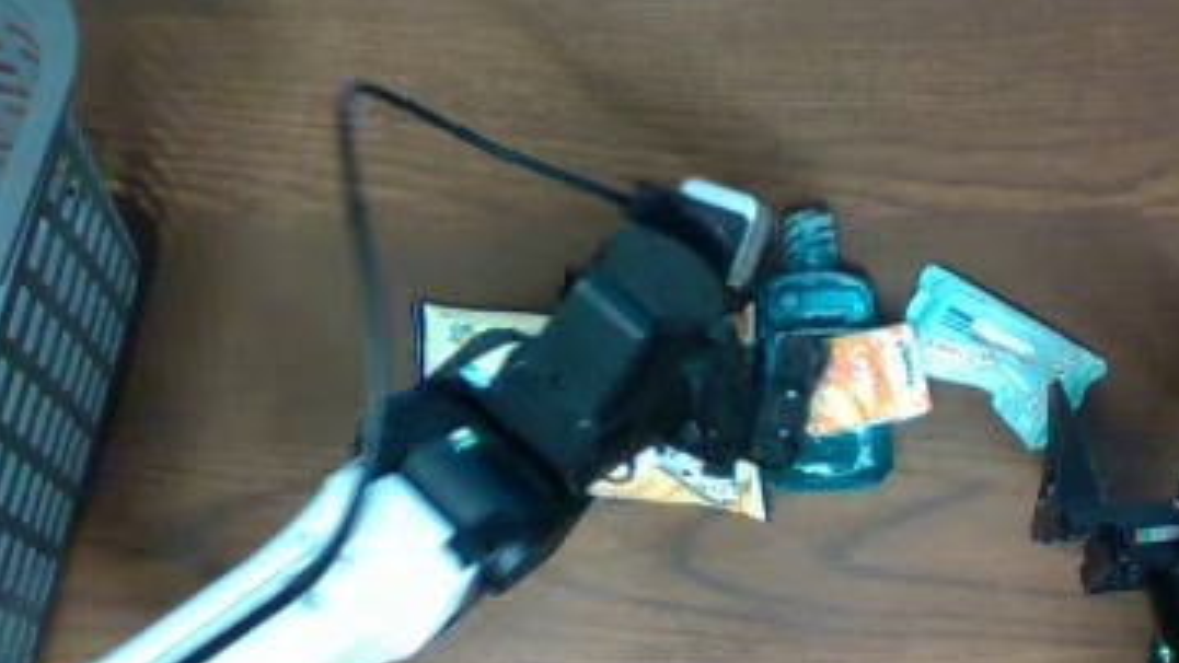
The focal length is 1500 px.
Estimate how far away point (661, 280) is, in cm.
59.6
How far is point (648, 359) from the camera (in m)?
0.600
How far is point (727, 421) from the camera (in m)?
0.707
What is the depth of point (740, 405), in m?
0.701
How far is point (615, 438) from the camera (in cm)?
64.4
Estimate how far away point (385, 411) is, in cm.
59.3
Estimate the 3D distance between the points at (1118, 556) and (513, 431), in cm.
29.1
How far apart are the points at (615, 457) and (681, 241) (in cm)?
10.0
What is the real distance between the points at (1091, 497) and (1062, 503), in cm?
1.4
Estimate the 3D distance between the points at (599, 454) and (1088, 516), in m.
0.237
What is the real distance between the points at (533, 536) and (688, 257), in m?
0.132
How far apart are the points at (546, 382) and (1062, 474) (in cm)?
26.9
